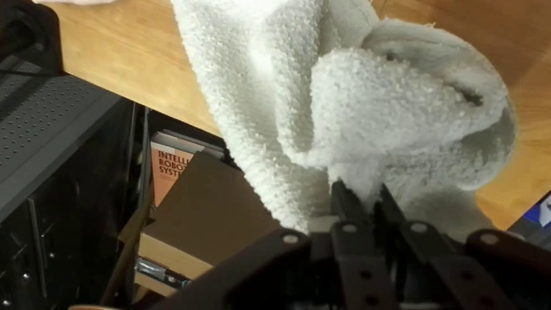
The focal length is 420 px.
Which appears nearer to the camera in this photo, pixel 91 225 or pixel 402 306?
pixel 402 306

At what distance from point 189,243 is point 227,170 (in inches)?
8.91

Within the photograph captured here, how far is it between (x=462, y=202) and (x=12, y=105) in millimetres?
1335

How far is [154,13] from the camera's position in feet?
1.434

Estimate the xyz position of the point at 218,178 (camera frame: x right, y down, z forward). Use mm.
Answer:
(-131, 55, 978)

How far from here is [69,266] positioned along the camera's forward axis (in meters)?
1.580

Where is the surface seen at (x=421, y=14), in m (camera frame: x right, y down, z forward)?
(0.125, -0.121, 0.358)

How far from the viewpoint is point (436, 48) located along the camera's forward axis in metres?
0.161

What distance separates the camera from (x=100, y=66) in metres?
0.504

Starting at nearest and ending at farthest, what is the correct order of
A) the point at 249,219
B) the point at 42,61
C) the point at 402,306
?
the point at 402,306
the point at 42,61
the point at 249,219

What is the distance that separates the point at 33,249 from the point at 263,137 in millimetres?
1302

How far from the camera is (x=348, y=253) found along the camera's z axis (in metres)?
0.108

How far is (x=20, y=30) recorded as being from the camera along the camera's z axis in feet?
1.563

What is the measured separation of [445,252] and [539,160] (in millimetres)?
367

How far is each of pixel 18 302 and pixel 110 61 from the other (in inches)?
44.86

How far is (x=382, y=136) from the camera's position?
0.485 feet

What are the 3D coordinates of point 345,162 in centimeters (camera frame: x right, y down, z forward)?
(2.6, 0.3, 15.5)

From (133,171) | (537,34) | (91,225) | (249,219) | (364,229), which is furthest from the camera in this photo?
(133,171)

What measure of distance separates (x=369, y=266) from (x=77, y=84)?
1.444m

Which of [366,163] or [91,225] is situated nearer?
[366,163]

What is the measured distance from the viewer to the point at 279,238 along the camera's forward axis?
11.9 centimetres

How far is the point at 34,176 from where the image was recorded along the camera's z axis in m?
1.086
